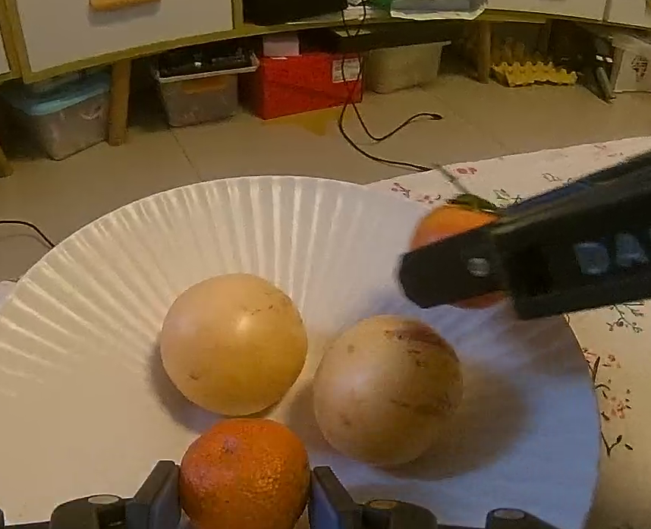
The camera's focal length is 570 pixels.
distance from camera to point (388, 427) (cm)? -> Estimated at 16.0 cm.
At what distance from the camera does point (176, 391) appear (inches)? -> Roughly 7.7 in.
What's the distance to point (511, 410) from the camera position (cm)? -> The camera is 18.0 cm from point (511, 410).
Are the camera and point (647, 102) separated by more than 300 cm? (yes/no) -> no
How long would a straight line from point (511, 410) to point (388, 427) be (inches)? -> The distance is about 1.9 in.
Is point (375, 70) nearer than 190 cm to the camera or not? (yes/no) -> yes
